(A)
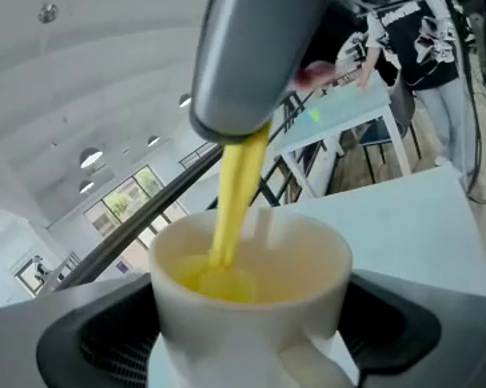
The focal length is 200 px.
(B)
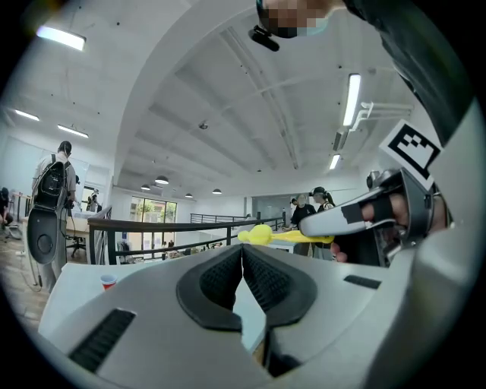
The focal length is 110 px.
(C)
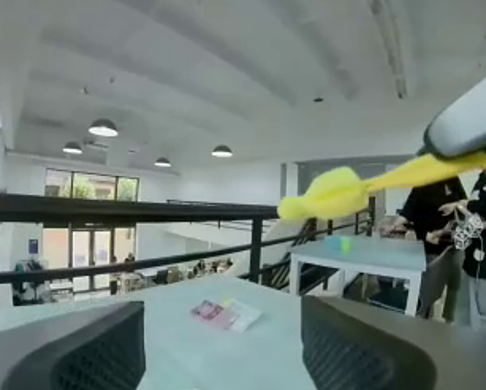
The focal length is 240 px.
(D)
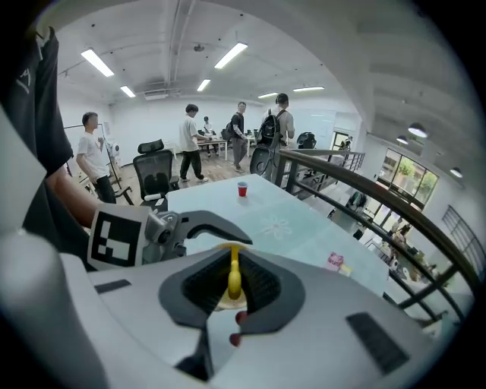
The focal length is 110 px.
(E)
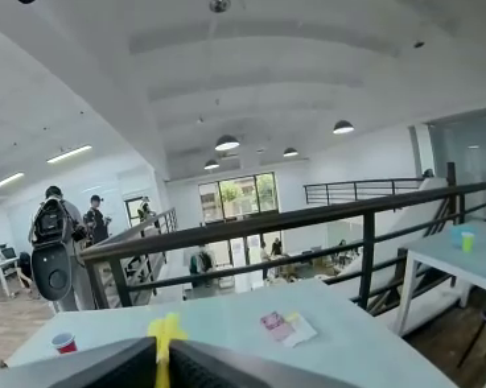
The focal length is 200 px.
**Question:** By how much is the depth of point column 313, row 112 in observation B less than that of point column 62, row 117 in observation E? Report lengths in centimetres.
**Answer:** 90 cm.

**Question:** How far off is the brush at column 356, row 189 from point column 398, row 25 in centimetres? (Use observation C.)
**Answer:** 396 cm.

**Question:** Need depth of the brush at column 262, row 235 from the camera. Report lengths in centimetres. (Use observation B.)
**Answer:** 17 cm.

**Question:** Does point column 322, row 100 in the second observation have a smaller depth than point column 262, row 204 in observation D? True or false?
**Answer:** False.

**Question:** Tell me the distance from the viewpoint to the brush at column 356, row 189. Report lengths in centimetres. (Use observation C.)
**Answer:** 14 cm.

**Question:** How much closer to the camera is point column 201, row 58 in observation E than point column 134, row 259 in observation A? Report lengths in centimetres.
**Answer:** 364 cm.

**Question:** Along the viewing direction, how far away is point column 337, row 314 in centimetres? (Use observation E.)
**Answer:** 56 cm.

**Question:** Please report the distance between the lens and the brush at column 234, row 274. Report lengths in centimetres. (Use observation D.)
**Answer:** 9 cm.

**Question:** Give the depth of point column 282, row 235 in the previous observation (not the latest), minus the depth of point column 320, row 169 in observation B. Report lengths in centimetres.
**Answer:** -442 cm.

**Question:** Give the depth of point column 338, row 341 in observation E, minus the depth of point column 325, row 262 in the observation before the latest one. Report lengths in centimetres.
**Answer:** 10 cm.

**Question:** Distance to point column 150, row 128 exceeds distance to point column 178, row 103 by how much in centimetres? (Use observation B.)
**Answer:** 59 cm.

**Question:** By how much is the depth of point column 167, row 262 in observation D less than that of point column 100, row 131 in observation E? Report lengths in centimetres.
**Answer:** 392 cm.

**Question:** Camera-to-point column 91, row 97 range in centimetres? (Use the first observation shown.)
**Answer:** 364 cm.

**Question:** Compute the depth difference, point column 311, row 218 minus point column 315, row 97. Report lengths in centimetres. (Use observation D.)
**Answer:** -262 cm.

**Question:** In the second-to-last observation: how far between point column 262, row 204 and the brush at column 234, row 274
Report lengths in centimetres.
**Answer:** 61 cm.

